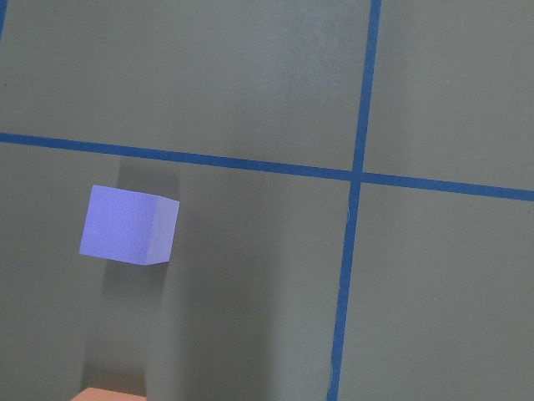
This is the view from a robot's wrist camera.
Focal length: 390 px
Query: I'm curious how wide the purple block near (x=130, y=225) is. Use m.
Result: About 0.08 m.
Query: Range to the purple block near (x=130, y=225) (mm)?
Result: About 329 mm.
